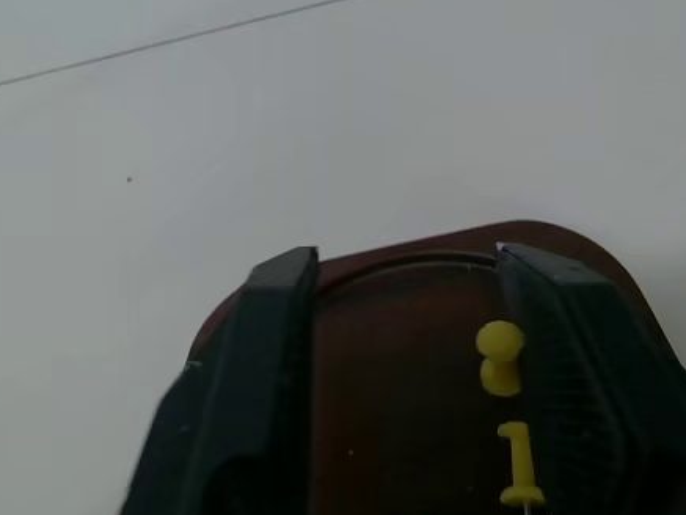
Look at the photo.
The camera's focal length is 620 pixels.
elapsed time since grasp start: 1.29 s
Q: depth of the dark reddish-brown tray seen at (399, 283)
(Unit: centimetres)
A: 12.5 cm
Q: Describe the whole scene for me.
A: Two dark gripper fingers reach in from the bottom of the frame over a dark reddish-brown tray with rounded corners. Yellow push pins are in the tray near the right finger. The tray sits on a plain whitish surface with a thin dark line crossing the upper left.
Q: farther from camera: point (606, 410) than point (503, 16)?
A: no
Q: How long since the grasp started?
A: It's been 1.29 s since the grasp started.
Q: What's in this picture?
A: A wrist-camera view of two dark gripper fingers over a dark reddish-brown tray holding yellow push pins on a white surface.
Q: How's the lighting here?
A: Dim, with dark shadows near the bottom
